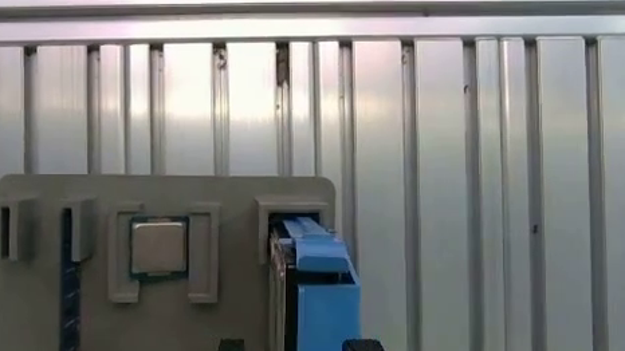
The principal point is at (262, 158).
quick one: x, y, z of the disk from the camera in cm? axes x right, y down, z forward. (1.7, 4.3, 17.5)
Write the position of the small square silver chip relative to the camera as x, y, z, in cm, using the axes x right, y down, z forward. (-6.0, 5.3, 31.6)
